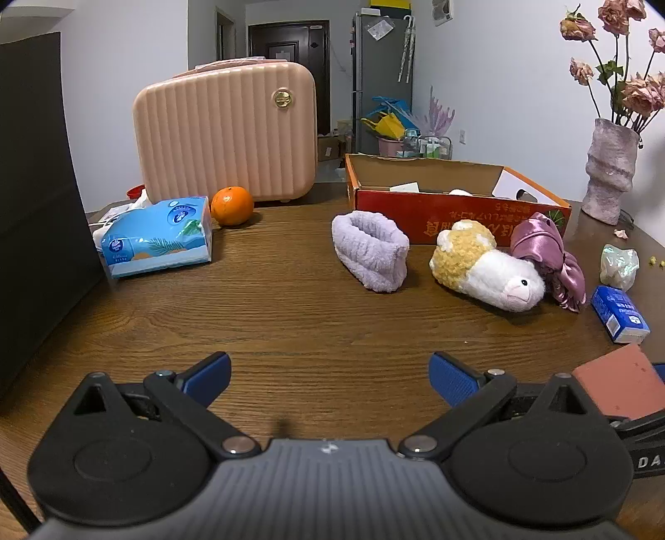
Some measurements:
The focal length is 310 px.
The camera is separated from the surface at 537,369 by 0.211 m.
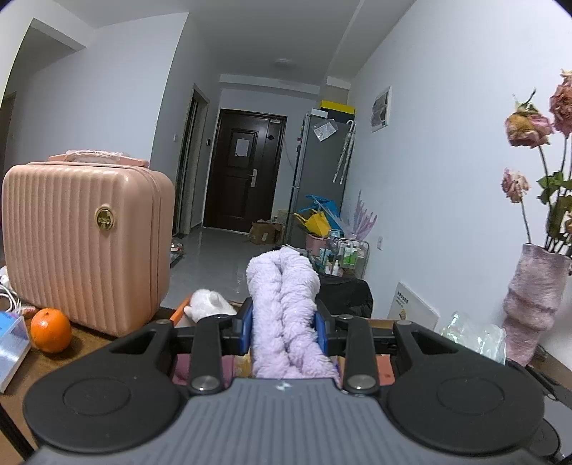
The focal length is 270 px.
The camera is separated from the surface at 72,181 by 0.251 m.
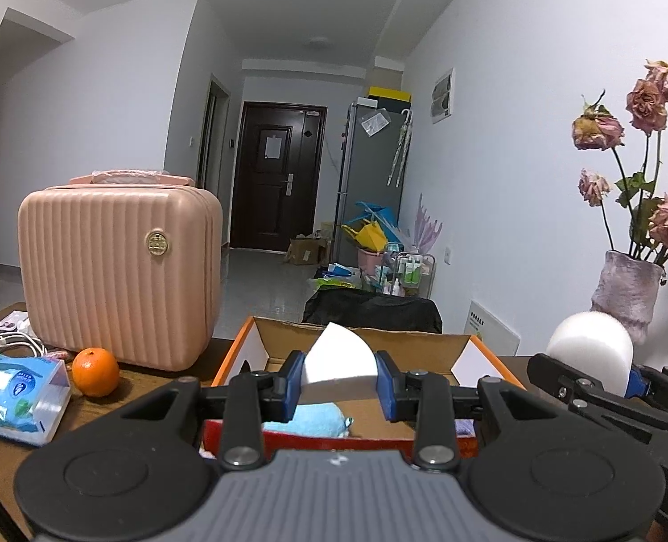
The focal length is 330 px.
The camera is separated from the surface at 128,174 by 0.392 m.
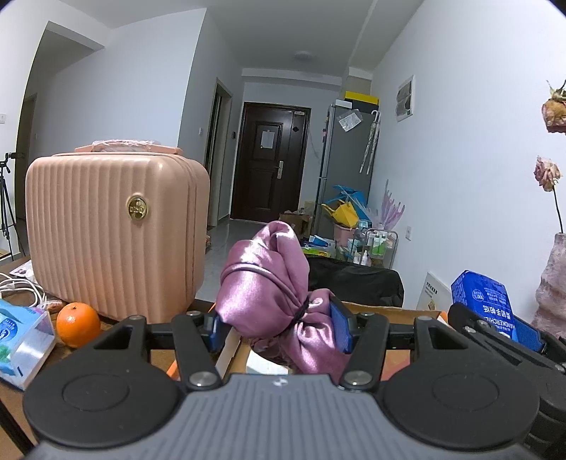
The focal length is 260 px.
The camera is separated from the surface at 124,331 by 0.082 m.
